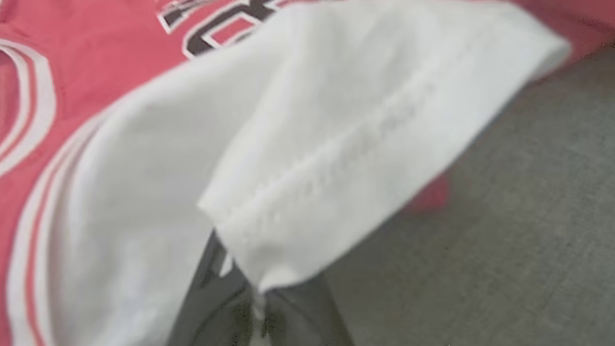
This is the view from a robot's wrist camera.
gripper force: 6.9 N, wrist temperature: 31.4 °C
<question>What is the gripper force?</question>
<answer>The gripper force is 6.9 N.</answer>
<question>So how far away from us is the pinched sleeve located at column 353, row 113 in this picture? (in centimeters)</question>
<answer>8.5</answer>
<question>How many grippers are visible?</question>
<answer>There is one gripper visible.</answer>
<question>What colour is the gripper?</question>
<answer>Dark grey or black.</answer>
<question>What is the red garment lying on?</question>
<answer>The red garment is lying on a grey surface.</answer>
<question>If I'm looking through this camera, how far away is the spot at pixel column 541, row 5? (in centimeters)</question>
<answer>15.0</answer>
